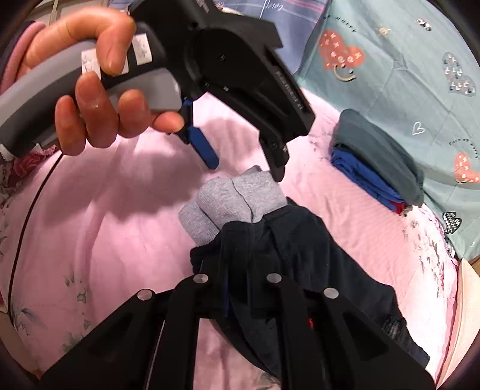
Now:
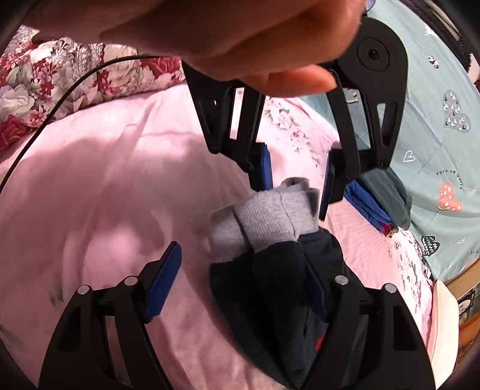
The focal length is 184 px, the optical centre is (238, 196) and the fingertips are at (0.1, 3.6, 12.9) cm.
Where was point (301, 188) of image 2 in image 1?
[254, 171]
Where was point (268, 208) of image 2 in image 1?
[215, 193]
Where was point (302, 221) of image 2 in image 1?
[262, 201]
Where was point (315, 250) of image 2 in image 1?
[284, 230]
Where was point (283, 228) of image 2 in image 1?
[231, 210]
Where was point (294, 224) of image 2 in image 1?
[251, 204]
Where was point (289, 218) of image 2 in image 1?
[243, 199]
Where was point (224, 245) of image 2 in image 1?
[197, 231]
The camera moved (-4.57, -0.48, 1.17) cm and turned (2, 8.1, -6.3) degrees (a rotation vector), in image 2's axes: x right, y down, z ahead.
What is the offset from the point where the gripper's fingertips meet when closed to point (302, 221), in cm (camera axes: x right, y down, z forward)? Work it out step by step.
Same point in image 1: (262, 201)
Lens distortion: small
Corrected for the turn = (262, 201) rotated by (-2, -8.1, 6.3) degrees = (235, 209)
Shift in x = 235 - 302 = -67 px
Pixels from centre = 235 - 238 = -3 px
Depth = (focal length × move right - pixels from centre × move ahead) / shift = (184 × (-4.57) - (-3) × 1.17) / (-67) = (-840.88 - (-3.51)) / (-67) = -837.37 / (-67) = 12.5 cm
Right of the camera ≈ 4.6 cm
Down from the camera ≈ 1.8 cm
From the fingertips = (right, down, depth) - fingertips = (4.6, 1.8, 12.5) - (0.1, 3.6, 12.9) = (4.5, -1.8, -0.4) cm
Between the fingers? no
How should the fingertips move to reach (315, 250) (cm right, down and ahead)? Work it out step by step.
Same point in image 1: (284, 230)
Lens distortion: too large to triangulate
Estimated depth ≈ 13.4 cm
Right of the camera ≈ 6.2 cm
Down from the camera ≈ 4.3 cm
From the fingertips = (right, down, depth) - fingertips = (6.2, 4.3, 13.4) - (0.1, 3.6, 12.9) = (6.1, 0.7, 0.5) cm
Between the fingers? no
